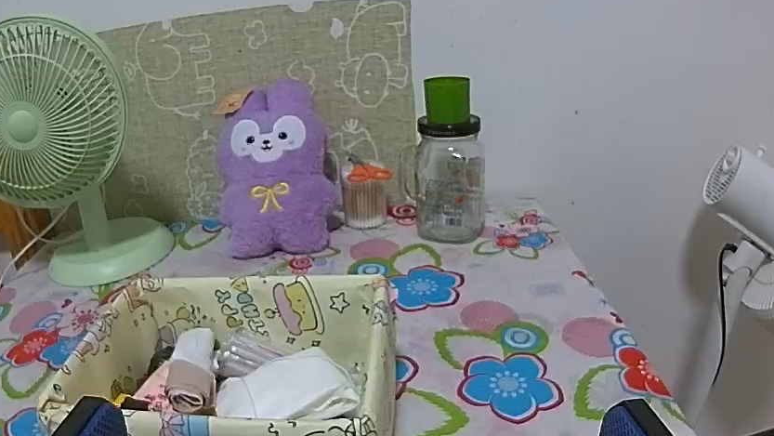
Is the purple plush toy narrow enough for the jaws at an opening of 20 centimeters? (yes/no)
yes

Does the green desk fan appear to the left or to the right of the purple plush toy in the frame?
left

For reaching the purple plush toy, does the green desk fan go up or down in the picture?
down

